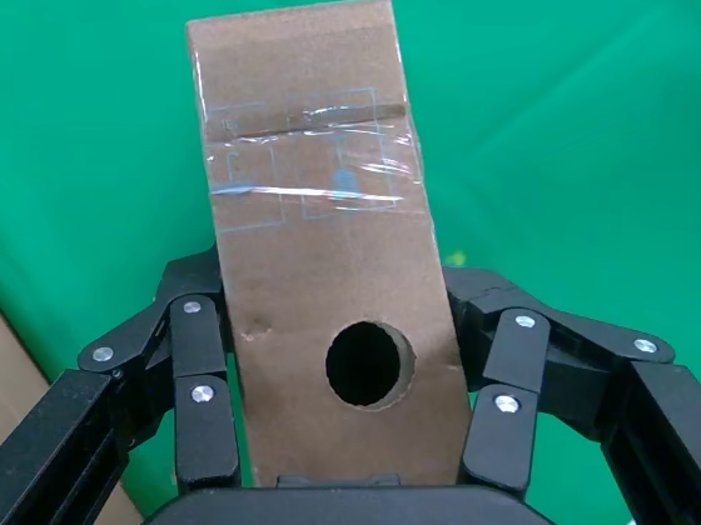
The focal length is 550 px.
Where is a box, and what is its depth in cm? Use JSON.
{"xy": [279, 84], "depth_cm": 13.9}
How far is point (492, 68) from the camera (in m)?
0.41
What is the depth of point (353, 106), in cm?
13.9
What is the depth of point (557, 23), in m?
0.42
